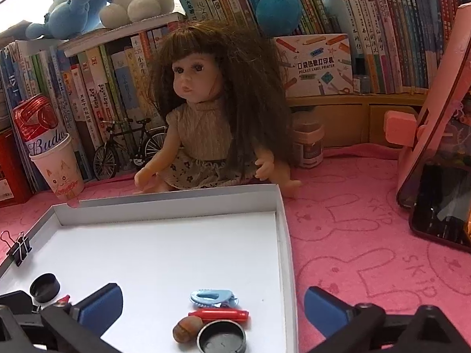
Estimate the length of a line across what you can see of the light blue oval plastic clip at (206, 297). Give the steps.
Physical span: about 3.8 cm
Endpoints: (190, 297), (237, 298)
Apparent span = sqrt((237 - 190)^2 + (298 - 297)^2) = 47 px
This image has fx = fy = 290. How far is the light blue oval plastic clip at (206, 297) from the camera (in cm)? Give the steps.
Depth = focal length * physical span / apparent span = 290 * 3.8 / 47 = 23.4 cm
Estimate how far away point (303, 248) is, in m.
0.272
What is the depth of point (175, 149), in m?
0.400
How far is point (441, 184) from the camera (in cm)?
22.7
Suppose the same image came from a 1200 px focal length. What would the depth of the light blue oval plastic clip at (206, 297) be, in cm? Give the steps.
Depth = focal length * physical span / apparent span = 1200 * 3.8 / 47 = 97.0 cm
